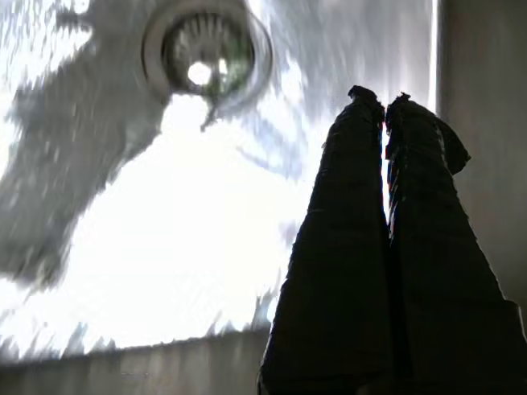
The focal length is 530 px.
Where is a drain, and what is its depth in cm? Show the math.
Pixel: (207, 44)
Endpoints: (150, 25), (268, 71)
Span in the image = √((268 − 150)² + (71 − 25)²) = 127 px
Physical span ≈ 11.2 cm
Distance = focal length × physical span ÷ span in the image = 530 × 11.2 ÷ 127 = 46.7 cm
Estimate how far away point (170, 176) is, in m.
0.491
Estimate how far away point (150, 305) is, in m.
0.499
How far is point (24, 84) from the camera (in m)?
0.438
